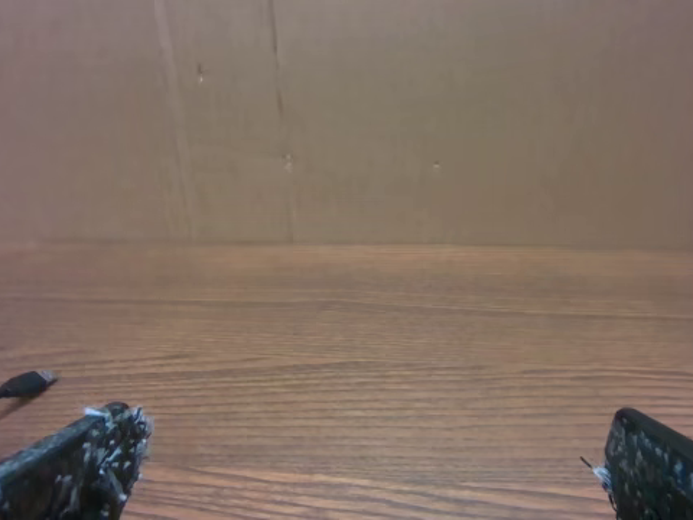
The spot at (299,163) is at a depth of 61 centimetres.
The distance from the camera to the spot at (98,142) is 64 centimetres.
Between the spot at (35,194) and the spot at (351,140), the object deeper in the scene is the spot at (35,194).
